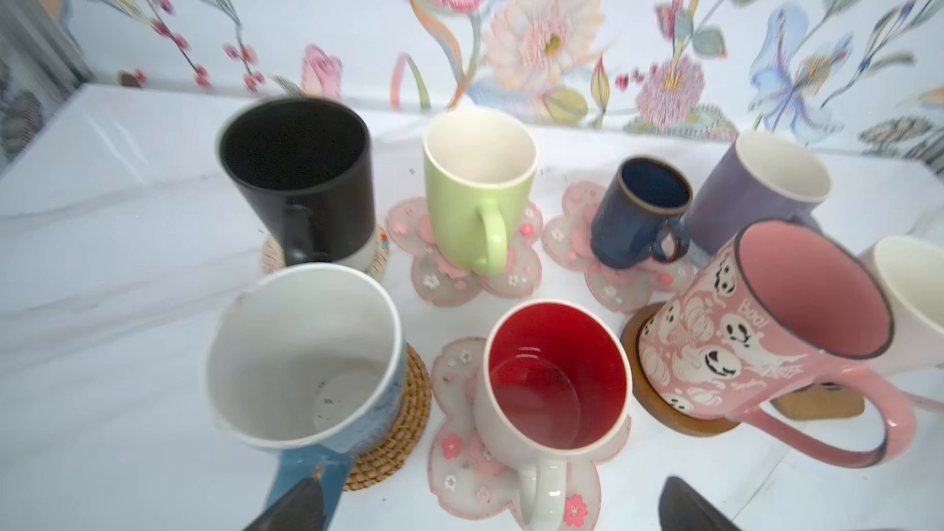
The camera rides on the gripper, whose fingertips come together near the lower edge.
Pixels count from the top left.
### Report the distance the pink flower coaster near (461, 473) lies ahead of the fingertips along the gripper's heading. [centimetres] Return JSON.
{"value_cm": 10.1}

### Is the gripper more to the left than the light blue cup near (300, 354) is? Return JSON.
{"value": false}

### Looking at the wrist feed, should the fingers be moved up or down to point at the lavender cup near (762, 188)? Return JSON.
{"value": "up"}

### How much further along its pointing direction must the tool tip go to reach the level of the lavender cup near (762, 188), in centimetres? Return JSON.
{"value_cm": 23.6}

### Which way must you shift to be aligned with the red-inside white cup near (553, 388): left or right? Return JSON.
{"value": "right"}

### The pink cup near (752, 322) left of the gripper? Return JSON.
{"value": false}

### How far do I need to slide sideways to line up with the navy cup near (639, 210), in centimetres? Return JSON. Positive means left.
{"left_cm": -12.0}

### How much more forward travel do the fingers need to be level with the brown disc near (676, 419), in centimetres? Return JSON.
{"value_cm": 13.8}

